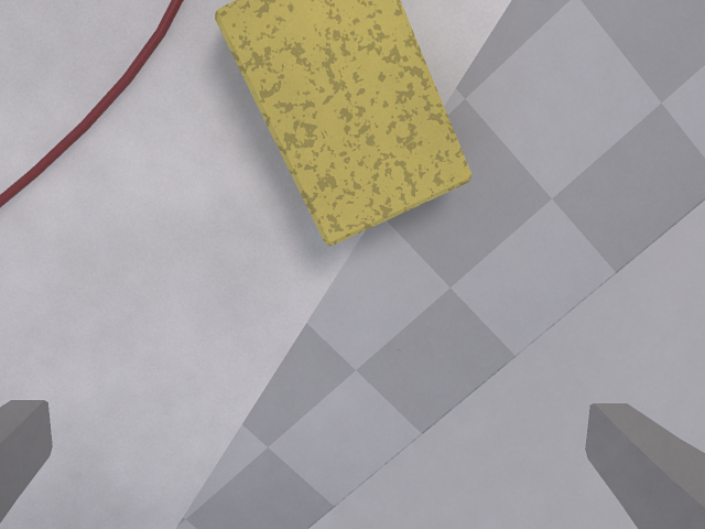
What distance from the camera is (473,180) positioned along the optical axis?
0.880 feet

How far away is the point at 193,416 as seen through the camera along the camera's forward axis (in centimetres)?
29.1

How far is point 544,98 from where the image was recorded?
26.1 cm

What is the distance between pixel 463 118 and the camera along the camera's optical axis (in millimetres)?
261

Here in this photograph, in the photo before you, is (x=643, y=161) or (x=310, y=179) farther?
(x=643, y=161)

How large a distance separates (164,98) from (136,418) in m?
0.143

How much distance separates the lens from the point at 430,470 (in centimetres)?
109.5

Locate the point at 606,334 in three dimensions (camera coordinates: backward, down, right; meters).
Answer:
(-1.044, 0.111, 0.403)

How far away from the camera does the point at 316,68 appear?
22.6 centimetres

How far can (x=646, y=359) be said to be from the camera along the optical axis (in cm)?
106.0

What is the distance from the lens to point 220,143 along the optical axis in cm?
25.8

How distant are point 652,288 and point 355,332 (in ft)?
2.876

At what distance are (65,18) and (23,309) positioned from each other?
0.400ft

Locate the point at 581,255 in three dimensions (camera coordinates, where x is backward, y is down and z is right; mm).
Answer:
(-280, -4, 97)

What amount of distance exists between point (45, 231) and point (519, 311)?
20.5 cm
